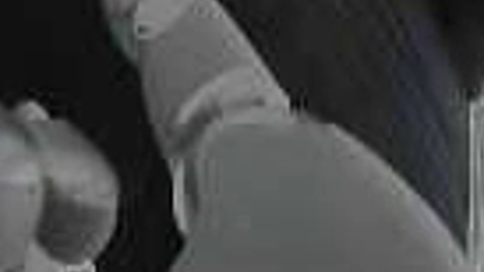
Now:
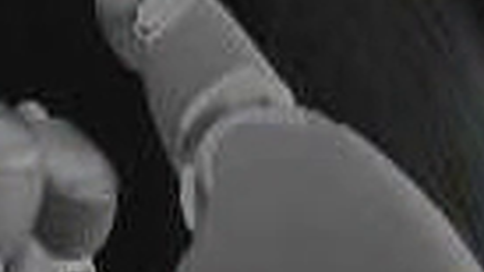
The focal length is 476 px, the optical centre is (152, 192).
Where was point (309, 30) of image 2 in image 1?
[260, 8]
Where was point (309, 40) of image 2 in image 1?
[260, 18]
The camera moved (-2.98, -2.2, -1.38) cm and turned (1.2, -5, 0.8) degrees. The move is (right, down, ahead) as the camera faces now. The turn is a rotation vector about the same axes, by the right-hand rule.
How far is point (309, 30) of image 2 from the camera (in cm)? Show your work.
In image 1: (260, 8)
Lens distortion: too large to triangulate
Depth by eye ≈ 114.4 cm
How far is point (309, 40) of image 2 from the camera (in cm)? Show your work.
In image 1: (260, 18)
Lens distortion: too large to triangulate
Depth by eye ≈ 113.6 cm
